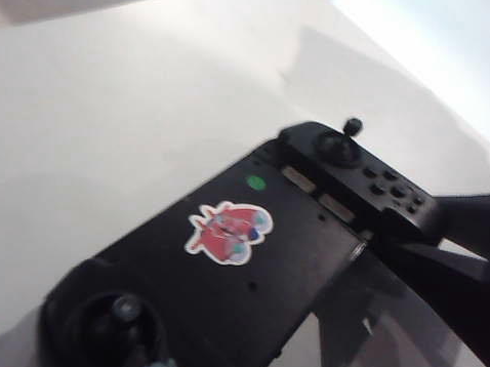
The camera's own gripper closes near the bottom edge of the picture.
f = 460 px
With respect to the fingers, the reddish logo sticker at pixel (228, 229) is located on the right.
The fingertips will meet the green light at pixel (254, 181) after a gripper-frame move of 41 millimeters to the right, 47 millimeters down and 160 millimeters forward.
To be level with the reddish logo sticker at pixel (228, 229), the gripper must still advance 124 millimeters.
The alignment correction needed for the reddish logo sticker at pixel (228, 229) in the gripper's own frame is 25 millimeters to the right and 54 millimeters down.
